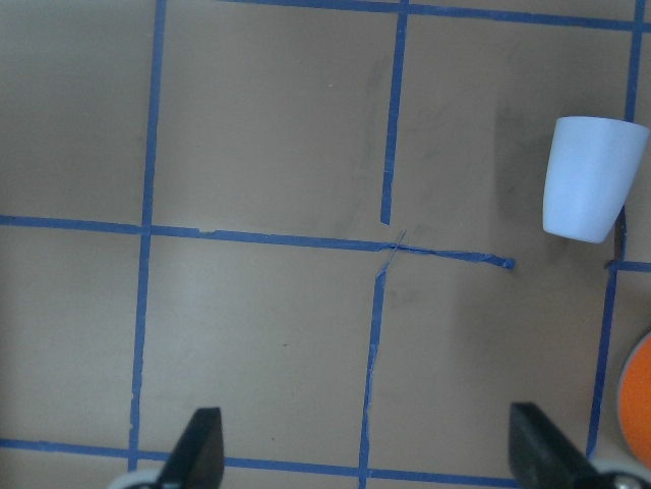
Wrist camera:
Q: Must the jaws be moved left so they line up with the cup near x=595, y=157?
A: Nope
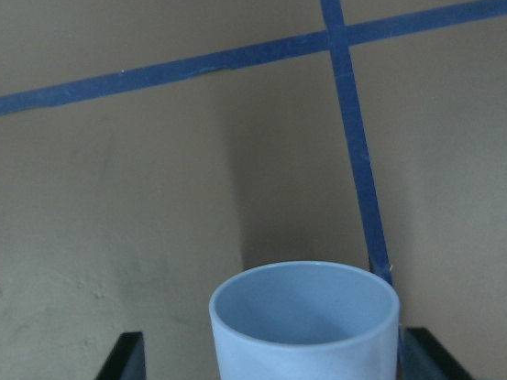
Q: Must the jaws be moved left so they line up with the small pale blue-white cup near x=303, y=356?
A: Nope
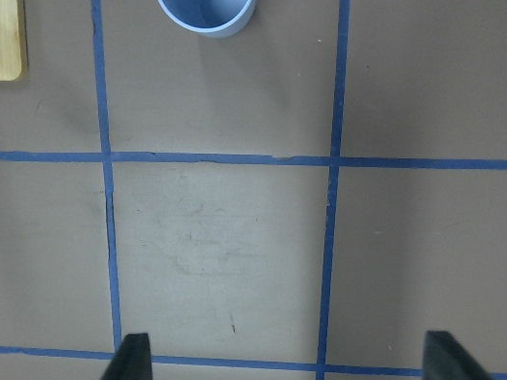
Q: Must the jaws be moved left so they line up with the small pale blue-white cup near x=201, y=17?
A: Yep
